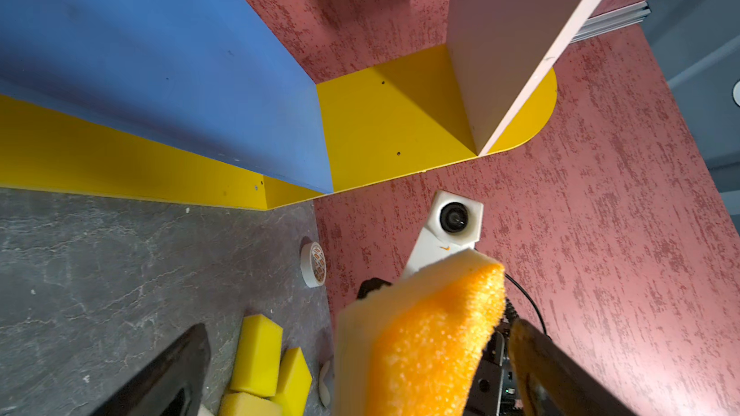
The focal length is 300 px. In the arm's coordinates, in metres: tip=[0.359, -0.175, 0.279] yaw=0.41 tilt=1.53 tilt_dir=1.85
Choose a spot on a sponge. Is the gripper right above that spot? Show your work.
Sponge: pixel (421, 346)
Going straight down, the gripper lands at: (357, 341)
Error right in the image ≈ -0.001 m
Error up in the image ≈ -0.005 m
Image right, in the arm's axes = (cos(yaw), sin(yaw)) = (cos(0.41), sin(0.41)) = (0.917, 0.399)
Image up, in the arm's axes = (-sin(yaw), cos(yaw)) = (-0.399, 0.917)
Move = error right × image right + error up × image up = -0.001 × (0.917, 0.399) + (-0.005) × (-0.399, 0.917) = (0.001, -0.005) m
Target = tip + move = (0.359, -0.175) + (0.001, -0.005) = (0.360, -0.180) m
Length of the move = √(0.001² + (-0.005)²) = 0.005 m
Lined up (within 0.02 m)? 0.005 < 0.02, so yes
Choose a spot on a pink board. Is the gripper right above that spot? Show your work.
Pink board: pixel (514, 15)
Going straight down, the gripper lands at: (357, 341)
Error right in the image ≈ -0.011 m (as if seen from straight overhead; perspective puts the point's pixel right of the landing spot)
Error up in the image ≈ 0.205 m
Image right, in the arm's axes = (cos(yaw), sin(yaw)) = (cos(0.41), sin(0.41)) = (0.917, 0.399)
Image up, in the arm's axes = (-sin(yaw), cos(yaw)) = (-0.399, 0.917)
Move = error right × image right + error up × image up = -0.011 × (0.917, 0.399) + 0.205 × (-0.399, 0.917) = (-0.092, 0.184) m
Target = tip + move = (0.359, -0.175) + (-0.092, 0.184) = (0.267, 0.009) m
Length of the move = √((-0.092)² + 0.184²) = 0.206 m
Lined up (within 0.02 m)? 0.206 ≥ 0.02, so no
